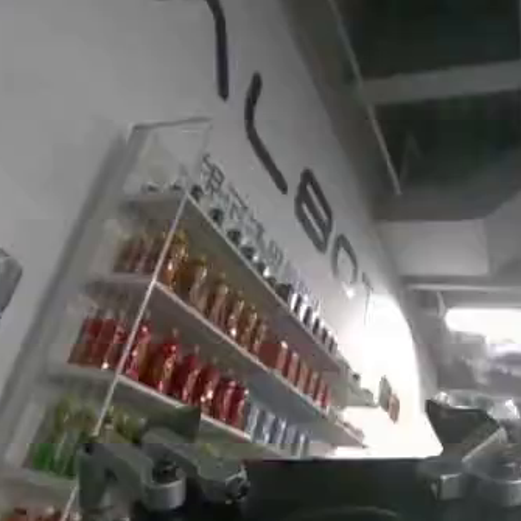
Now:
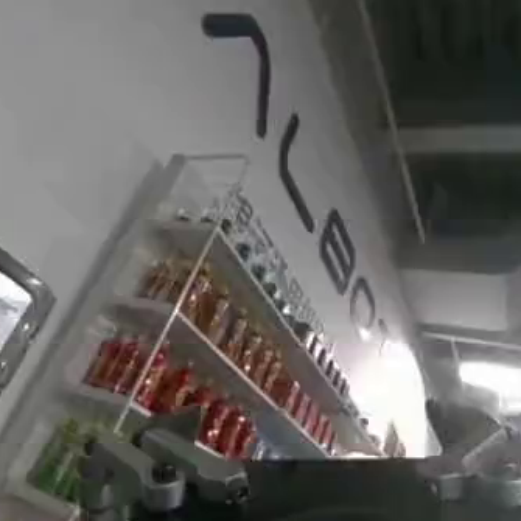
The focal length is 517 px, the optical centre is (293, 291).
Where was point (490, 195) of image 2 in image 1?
[461, 139]
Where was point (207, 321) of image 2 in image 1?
[187, 289]
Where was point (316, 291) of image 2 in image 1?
[296, 251]
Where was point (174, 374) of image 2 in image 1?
[160, 344]
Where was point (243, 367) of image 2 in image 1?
[229, 332]
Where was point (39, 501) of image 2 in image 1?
[39, 481]
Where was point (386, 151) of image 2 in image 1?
[354, 105]
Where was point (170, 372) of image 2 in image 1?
[155, 343]
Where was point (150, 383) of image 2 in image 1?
[136, 355]
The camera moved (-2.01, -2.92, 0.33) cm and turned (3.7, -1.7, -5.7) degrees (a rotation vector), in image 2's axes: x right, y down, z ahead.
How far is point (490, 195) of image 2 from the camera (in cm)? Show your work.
Match in image 1: (461, 139)
Lens distortion: small
With the camera's turn undone = (461, 139) rotated by (-3.7, 1.7, 5.7) degrees = (488, 191)
Disparity in y = 191 − 195 = -4 px, too small to triangulate
Depth ≈ 481.9 cm
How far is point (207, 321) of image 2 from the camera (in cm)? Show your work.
Match in image 1: (187, 289)
Lens distortion: small
With the camera's turn undone = (187, 289) rotated by (-3.7, 1.7, 5.7) degrees = (202, 313)
Disparity in y = 313 − 321 = -8 px, too small to triangulate
Depth ≈ 184.6 cm
